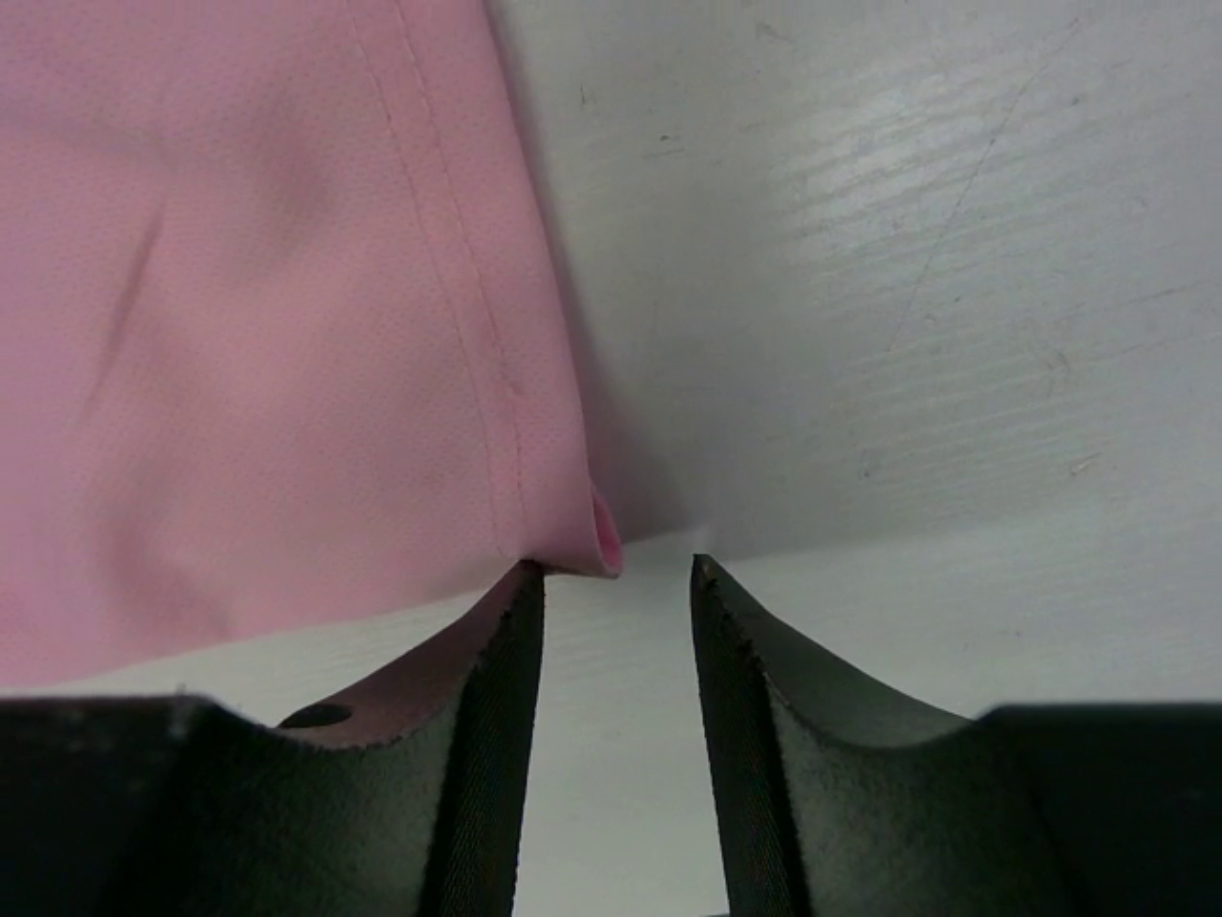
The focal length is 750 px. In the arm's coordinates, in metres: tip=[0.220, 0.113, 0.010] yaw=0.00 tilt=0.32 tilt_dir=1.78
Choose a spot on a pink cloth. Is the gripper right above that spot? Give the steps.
Pink cloth: pixel (291, 409)
Spot straight below the gripper: (619, 555)
Offset right in the image: about -0.060 m
Offset up in the image: about 0.032 m
Image right, in the arm's axes = (cos(yaw), sin(yaw)) = (cos(0.00), sin(0.00)) = (1.000, 0.000)
Image up, in the arm's axes = (-sin(yaw), cos(yaw)) = (0.000, 1.000)
Move = offset right * image right + offset up * image up = -0.060 * (1.000, 0.000) + 0.032 * (0.000, 1.000) = (-0.060, 0.032) m
New position = tip + move = (0.220, 0.113) + (-0.060, 0.032) = (0.160, 0.145) m
Distance to move = sqrt((-0.060)^2 + 0.032^2) = 0.068 m
Lined up (within 0.02 m)? 0.068 >= 0.02, so no
